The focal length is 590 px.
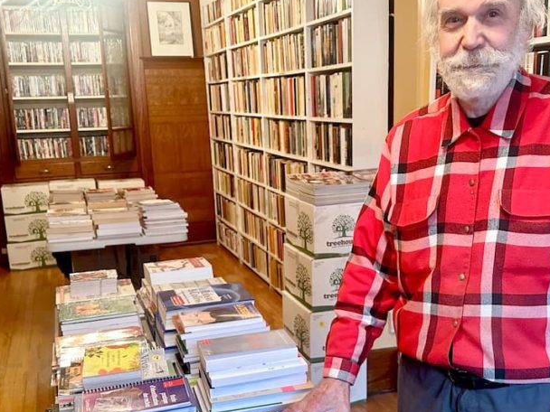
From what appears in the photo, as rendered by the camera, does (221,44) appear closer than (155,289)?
No

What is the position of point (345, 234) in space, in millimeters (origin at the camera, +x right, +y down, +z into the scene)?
(321, 130, 2649)

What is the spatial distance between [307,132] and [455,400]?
2.88 meters

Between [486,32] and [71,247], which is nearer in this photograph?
[486,32]

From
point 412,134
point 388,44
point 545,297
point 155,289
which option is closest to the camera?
point 545,297

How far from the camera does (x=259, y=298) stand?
4.38 meters

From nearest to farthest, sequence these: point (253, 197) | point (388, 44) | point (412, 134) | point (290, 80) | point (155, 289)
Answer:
point (412, 134)
point (155, 289)
point (388, 44)
point (290, 80)
point (253, 197)

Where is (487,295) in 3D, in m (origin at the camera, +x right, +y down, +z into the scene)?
(0.39, 0.16, 1.04)

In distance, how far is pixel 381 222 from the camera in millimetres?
1250

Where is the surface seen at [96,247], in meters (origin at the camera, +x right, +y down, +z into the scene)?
(-0.93, 0.21, 3.12)

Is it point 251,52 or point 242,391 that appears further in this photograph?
point 251,52

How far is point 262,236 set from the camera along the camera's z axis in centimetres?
477

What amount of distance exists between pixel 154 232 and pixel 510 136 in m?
2.47

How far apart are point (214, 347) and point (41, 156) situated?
474 cm

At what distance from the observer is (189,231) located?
6.21m

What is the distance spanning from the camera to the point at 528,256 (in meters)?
1.01

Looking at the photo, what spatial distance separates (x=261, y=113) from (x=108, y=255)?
1.86m

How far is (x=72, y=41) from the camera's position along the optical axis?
18.4 ft

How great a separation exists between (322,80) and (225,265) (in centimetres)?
237

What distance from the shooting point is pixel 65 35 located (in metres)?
5.33

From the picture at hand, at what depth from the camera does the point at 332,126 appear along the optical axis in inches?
137

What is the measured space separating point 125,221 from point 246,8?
7.52 feet

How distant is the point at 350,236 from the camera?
2679 mm
